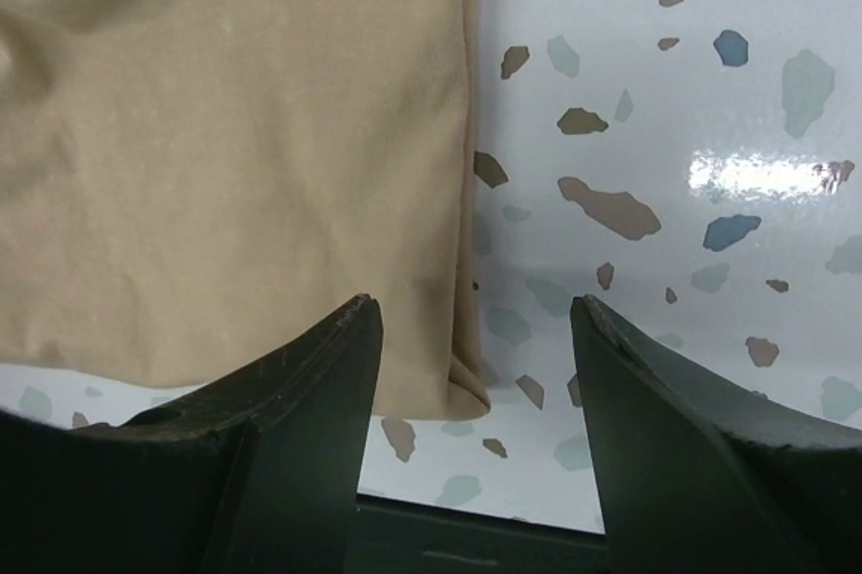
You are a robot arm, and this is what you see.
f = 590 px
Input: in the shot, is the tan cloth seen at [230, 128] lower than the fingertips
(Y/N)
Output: N.
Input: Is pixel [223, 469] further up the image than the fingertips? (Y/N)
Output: N.
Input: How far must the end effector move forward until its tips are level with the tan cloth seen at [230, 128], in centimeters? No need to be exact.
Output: 6 centimeters more.
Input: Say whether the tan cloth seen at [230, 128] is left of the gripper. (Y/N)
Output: Y.
